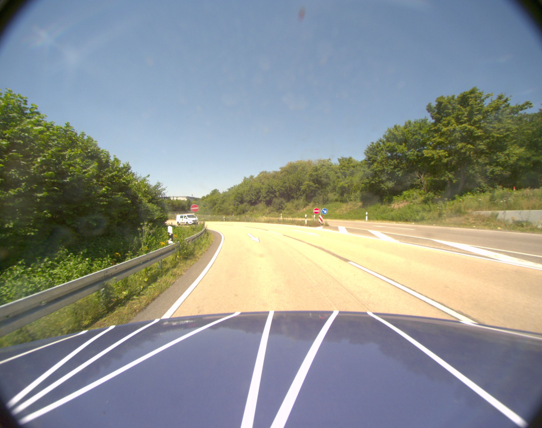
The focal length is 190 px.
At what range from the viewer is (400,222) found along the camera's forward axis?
68.1 ft

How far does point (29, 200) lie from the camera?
4.91 metres

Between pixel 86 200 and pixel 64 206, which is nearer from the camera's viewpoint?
pixel 64 206

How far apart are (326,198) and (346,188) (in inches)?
184

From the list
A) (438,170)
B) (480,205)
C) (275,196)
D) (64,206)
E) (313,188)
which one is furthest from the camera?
(275,196)

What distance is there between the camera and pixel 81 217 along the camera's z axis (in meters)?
6.49

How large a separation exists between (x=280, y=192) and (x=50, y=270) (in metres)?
57.2

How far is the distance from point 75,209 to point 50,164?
1419 millimetres

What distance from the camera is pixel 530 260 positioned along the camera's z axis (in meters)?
5.35

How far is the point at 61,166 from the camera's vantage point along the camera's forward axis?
6.53m

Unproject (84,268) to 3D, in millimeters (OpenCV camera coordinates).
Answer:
(-5404, 1506, 5480)

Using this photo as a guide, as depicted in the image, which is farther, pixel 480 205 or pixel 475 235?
pixel 480 205

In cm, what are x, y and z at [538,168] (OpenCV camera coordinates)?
(4341, -767, 3097)

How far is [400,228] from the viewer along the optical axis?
14951 millimetres

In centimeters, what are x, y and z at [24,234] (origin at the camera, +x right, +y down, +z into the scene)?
(-638, 48, 491)

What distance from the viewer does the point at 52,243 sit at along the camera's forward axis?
6.02 meters

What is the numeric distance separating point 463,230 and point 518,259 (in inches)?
316

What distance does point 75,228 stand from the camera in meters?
6.51

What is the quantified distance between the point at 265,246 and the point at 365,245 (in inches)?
184

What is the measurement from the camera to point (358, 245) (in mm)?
8610

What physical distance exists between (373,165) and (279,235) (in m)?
22.3

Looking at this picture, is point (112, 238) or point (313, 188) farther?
point (313, 188)

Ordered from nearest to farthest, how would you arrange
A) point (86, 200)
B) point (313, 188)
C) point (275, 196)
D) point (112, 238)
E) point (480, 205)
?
point (86, 200) < point (112, 238) < point (480, 205) < point (313, 188) < point (275, 196)
